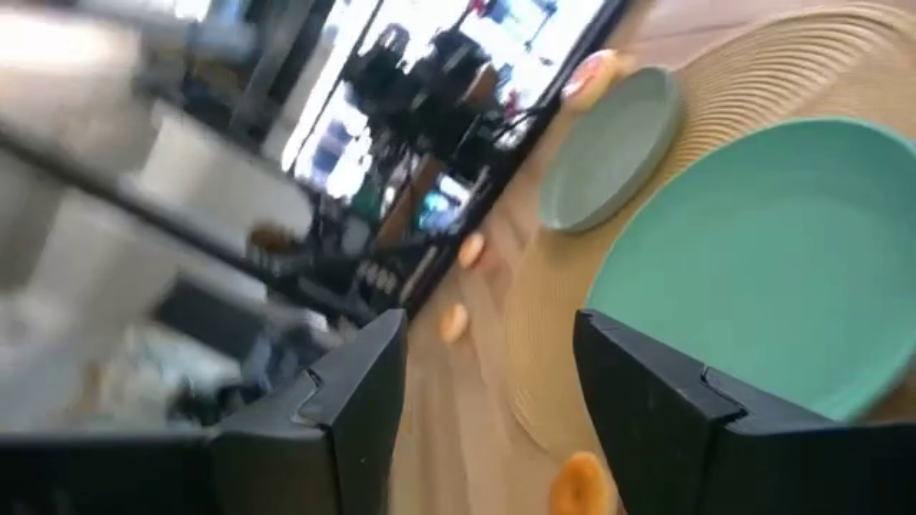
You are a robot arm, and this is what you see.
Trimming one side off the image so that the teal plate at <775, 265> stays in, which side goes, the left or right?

left

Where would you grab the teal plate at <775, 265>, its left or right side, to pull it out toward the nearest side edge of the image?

right

